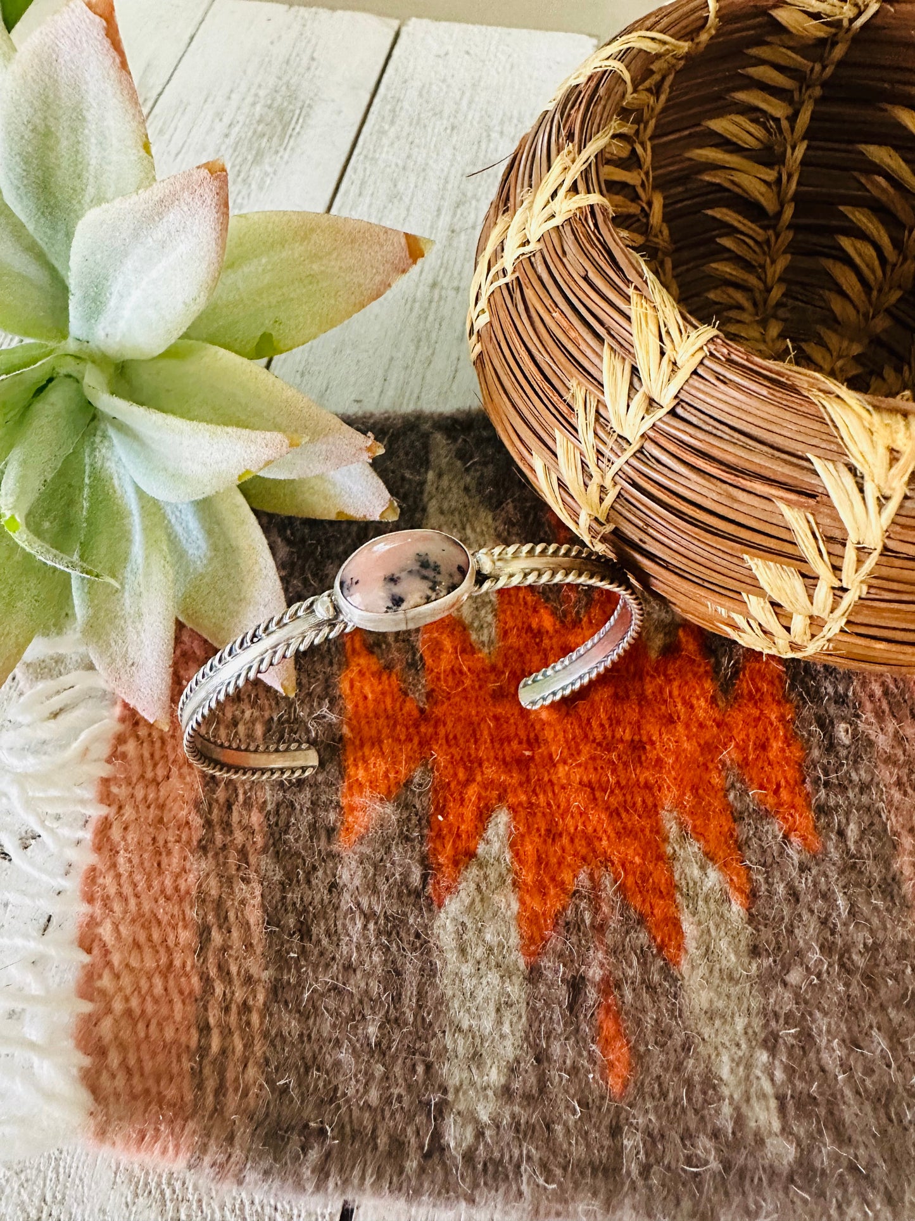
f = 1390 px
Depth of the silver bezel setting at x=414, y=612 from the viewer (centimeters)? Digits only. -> 17.9
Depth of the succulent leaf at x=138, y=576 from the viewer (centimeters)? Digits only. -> 19.1
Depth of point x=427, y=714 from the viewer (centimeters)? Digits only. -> 22.1
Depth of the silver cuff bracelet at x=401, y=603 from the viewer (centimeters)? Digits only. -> 17.9
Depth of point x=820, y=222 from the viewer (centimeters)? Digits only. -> 26.6
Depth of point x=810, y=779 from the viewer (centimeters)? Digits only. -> 21.2
